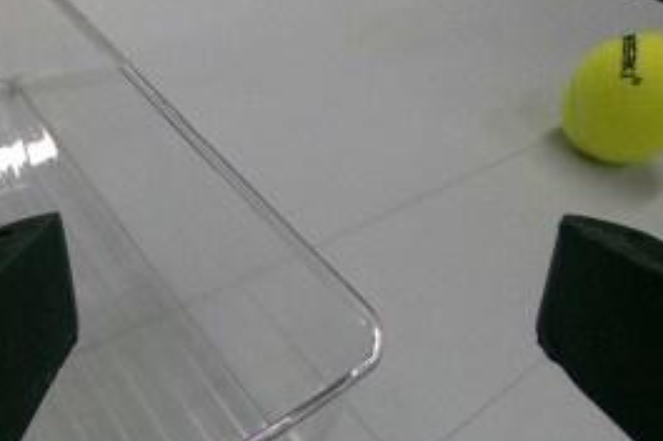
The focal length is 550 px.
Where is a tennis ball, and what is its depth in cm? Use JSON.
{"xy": [636, 91], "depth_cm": 26.6}
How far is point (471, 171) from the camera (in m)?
0.28
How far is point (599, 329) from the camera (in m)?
0.08
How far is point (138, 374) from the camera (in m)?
0.17
